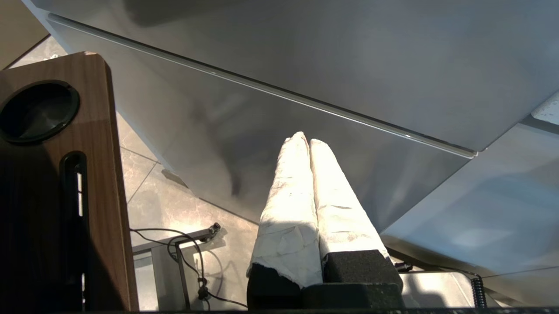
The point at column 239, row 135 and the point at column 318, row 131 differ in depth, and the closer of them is the point at column 318, row 131.
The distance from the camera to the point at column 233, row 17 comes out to 10.2 in.
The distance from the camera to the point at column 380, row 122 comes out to 12.0 in.
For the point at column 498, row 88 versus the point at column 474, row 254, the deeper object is the point at column 474, row 254.
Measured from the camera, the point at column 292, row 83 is 12.0 in away.
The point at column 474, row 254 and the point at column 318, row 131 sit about 21.5 in from each other.
